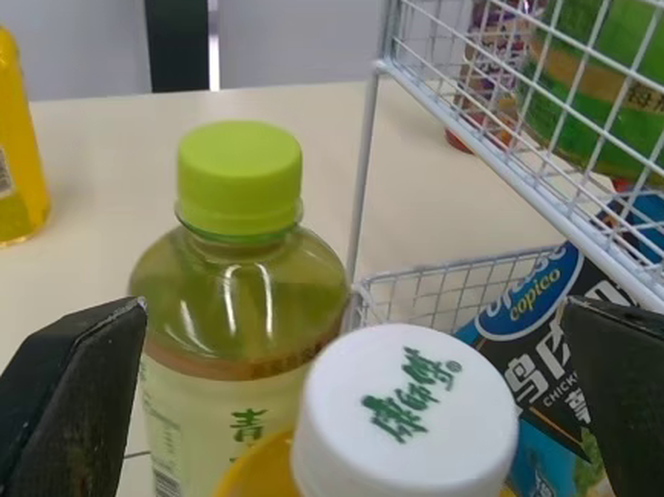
Prompt: From where this photo was taken, how far away is pixel x=231, y=288? Answer in inches. A rough figure will do.
Response: about 6 inches

Prompt: Pixel x=366, y=433 or pixel x=548, y=418: which one is nearer the camera?
Response: pixel x=366, y=433

Prompt: In three-dimensional space, how far apart are the white bottle cap near x=406, y=419 and pixel x=231, y=288? Answer in inches. A rough figure will do.
Response: about 3 inches

Prompt: am i right that pixel x=563, y=32 is further from camera than the white bottle cap near x=406, y=419
Response: yes

